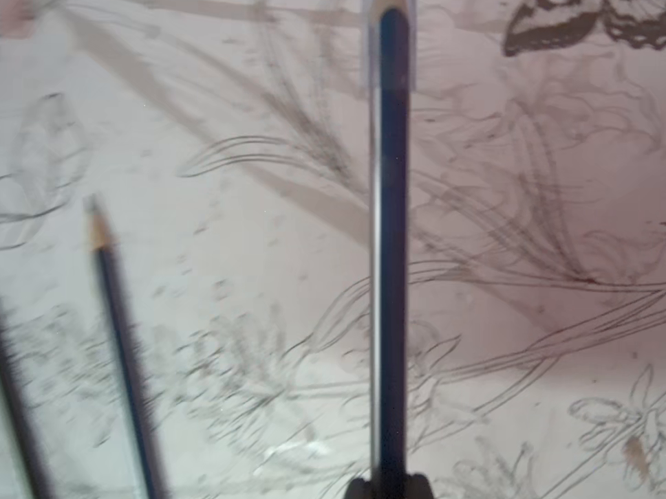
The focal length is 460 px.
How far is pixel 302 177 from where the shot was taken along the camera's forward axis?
168mm

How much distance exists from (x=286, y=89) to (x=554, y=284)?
11.4 cm

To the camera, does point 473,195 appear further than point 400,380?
Yes

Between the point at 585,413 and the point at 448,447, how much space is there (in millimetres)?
47

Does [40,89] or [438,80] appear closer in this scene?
[438,80]

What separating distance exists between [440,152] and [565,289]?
0.06 metres

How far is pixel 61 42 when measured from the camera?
0.613ft

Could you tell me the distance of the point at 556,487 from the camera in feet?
0.49

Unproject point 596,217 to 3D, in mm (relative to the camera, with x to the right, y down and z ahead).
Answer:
(89, -10, 147)

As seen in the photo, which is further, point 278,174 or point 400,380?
point 278,174

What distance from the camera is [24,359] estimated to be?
0.625 feet

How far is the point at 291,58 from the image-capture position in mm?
169

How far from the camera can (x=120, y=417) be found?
0.18 metres

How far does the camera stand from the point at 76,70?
18.6cm

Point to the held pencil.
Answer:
[391,264]

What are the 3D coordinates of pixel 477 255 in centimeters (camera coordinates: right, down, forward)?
(5.0, 0.2, 15.6)

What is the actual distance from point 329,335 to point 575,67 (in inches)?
4.77

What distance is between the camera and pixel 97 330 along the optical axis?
7.26 inches
